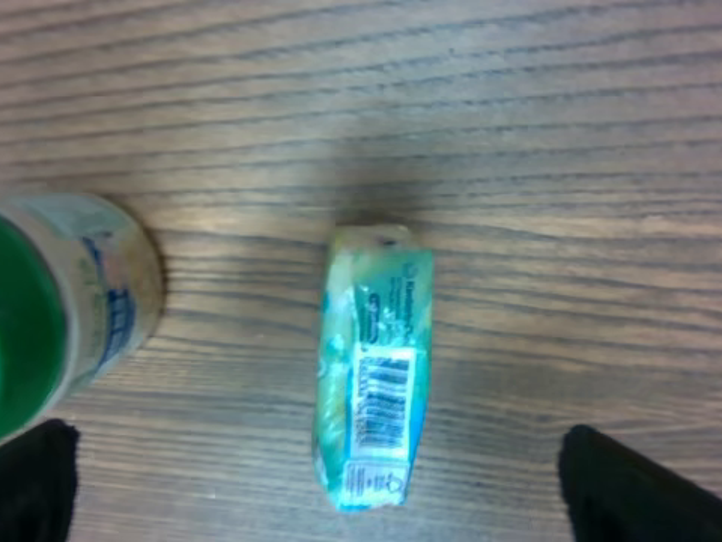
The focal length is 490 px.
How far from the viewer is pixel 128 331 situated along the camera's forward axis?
151 millimetres

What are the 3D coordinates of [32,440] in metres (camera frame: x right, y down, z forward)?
(-0.056, 0.029, 0.079)

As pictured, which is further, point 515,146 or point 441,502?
point 441,502

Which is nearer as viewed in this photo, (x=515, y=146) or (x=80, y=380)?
(x=80, y=380)

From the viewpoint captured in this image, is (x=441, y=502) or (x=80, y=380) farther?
(x=441, y=502)

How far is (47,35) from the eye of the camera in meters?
0.165

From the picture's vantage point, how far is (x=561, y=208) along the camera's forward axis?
16.9 centimetres

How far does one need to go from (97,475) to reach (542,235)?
0.198m

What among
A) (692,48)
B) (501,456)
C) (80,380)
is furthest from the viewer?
(501,456)

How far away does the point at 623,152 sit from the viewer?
165mm

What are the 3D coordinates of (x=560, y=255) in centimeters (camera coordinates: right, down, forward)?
(6.8, -0.5, 17.2)

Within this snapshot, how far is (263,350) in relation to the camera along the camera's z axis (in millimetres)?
182

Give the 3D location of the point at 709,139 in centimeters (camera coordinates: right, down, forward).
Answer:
(11.2, -4.3, 16.3)

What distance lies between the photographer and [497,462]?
18.6 centimetres

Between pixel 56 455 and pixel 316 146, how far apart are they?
0.120 meters

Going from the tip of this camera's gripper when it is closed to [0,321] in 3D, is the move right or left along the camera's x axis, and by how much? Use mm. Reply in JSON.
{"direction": "left", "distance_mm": 71}

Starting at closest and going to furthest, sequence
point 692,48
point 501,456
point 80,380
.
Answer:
point 80,380 → point 692,48 → point 501,456

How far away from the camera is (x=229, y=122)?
0.550ft

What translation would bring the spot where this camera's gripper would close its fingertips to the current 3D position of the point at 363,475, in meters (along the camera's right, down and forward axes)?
(0.006, 0.017, 0.030)

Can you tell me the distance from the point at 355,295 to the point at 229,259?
73 mm

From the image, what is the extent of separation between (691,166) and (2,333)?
0.201 meters

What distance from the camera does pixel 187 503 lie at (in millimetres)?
195

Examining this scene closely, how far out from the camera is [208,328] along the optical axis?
0.182m

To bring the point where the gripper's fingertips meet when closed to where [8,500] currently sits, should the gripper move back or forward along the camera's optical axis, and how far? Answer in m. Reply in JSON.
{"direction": "back", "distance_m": 0.023}

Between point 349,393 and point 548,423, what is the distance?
0.097 meters

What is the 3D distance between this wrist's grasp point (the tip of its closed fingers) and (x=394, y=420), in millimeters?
32

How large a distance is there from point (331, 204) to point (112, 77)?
0.090 metres
